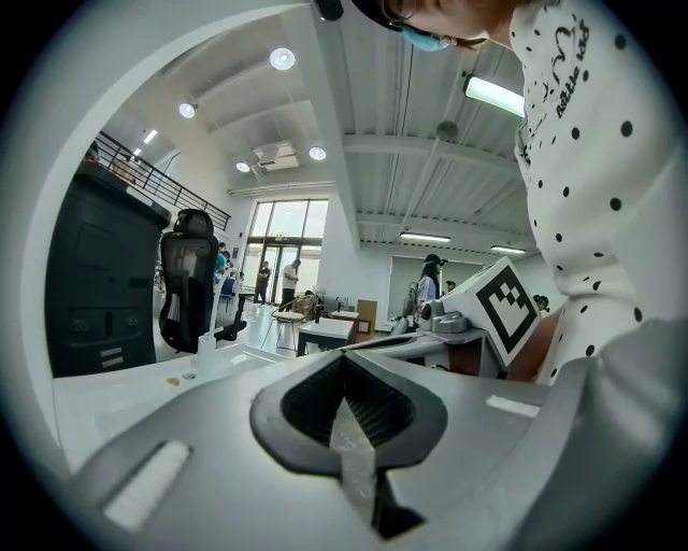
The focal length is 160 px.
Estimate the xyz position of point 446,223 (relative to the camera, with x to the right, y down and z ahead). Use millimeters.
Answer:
(2279, -1060, 3152)

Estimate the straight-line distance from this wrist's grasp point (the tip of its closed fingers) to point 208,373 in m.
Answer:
0.554

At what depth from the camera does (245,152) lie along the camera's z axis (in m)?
4.557

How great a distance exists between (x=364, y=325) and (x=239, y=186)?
23.178 ft

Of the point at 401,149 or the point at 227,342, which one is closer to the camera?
the point at 227,342

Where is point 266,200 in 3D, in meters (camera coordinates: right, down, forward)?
(-3.081, -2.835, 5.862)

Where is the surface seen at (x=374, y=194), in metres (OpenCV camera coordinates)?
(0.555, -1.359, 2.675)

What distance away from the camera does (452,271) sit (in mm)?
4711

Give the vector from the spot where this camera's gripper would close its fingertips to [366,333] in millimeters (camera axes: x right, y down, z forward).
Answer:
(416, 1089, 2771)

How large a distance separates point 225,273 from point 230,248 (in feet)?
21.613

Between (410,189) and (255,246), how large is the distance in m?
5.552

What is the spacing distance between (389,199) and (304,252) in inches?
144.46

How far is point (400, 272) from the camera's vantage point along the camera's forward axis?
5024 millimetres

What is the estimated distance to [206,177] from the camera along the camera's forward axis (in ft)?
14.151

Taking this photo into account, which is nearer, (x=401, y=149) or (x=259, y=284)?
(x=401, y=149)

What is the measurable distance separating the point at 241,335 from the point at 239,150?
20.174 ft

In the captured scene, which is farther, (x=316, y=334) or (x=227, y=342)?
(x=316, y=334)

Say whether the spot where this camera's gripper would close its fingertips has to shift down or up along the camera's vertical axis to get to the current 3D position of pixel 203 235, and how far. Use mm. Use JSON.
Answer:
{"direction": "up", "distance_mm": 256}

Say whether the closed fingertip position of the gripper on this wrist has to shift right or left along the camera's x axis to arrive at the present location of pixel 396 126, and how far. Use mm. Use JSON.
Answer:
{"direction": "right", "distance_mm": 557}

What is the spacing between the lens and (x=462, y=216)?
284.1 cm

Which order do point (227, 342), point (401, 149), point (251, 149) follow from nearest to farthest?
point (227, 342) < point (401, 149) < point (251, 149)

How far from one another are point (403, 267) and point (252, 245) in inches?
218.36

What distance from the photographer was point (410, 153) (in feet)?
4.956

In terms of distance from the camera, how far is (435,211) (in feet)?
9.410

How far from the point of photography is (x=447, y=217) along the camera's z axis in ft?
9.861

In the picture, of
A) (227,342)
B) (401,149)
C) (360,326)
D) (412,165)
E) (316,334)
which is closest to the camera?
(227,342)

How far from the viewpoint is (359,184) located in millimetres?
2460
